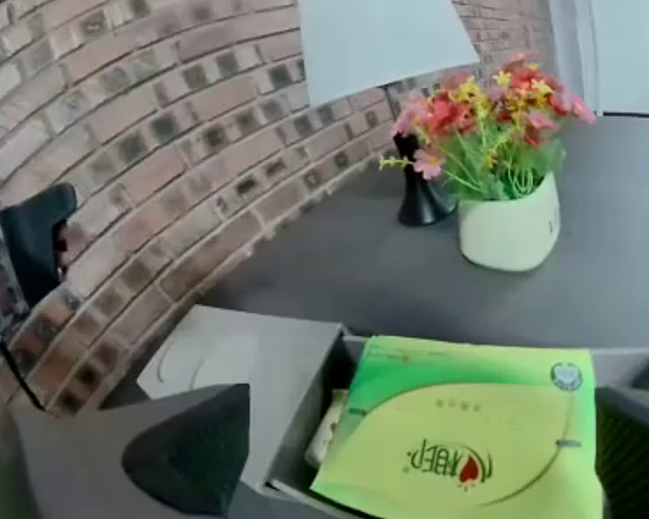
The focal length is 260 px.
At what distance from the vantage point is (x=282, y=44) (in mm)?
528

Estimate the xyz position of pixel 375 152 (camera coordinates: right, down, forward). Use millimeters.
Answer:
(136, -315, 737)

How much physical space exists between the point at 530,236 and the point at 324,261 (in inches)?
11.55

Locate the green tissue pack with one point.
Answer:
(468,437)

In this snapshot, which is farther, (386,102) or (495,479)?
(386,102)

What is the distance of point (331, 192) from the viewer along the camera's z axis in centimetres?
68.4

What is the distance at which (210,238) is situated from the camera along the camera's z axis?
0.552 m

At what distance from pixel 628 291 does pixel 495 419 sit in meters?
0.190

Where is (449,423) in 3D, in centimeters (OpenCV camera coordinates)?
(5.3, 7.7, 10.1)

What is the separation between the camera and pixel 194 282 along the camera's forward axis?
54.8 centimetres

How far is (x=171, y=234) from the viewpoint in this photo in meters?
0.509

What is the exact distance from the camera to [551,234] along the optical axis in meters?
0.189

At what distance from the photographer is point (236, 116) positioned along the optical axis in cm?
52.5

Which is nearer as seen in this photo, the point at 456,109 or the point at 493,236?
the point at 456,109

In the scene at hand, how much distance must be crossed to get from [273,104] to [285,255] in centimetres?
33.7

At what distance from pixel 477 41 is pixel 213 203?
4.410ft

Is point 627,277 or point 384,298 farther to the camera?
point 384,298

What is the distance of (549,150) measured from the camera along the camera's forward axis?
16.6 cm
